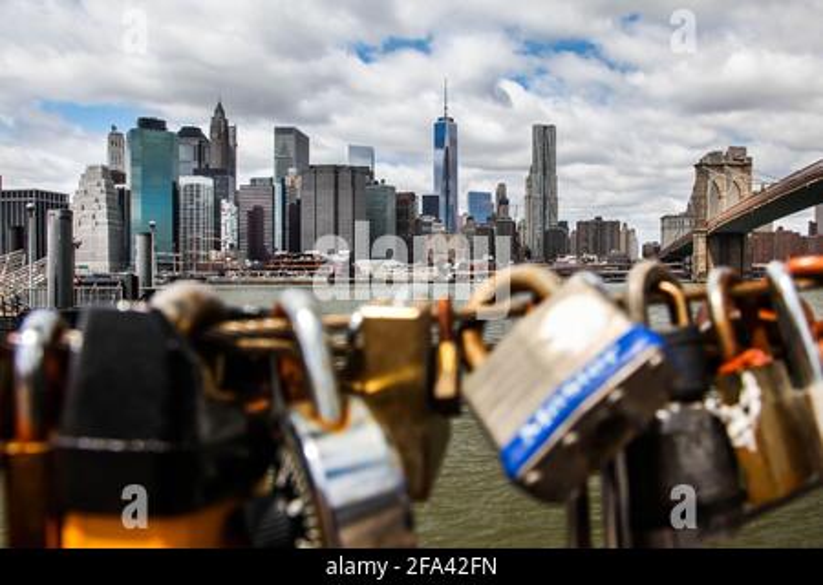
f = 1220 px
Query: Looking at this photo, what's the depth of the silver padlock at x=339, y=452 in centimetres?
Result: 31.8 centimeters
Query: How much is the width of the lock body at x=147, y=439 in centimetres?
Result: 5.2 centimeters
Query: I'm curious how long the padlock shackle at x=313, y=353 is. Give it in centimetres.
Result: 3.8 centimeters
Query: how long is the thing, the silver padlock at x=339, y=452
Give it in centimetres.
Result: 7.1 centimeters
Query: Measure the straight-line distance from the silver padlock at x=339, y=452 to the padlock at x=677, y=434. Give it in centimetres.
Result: 11.0 centimeters
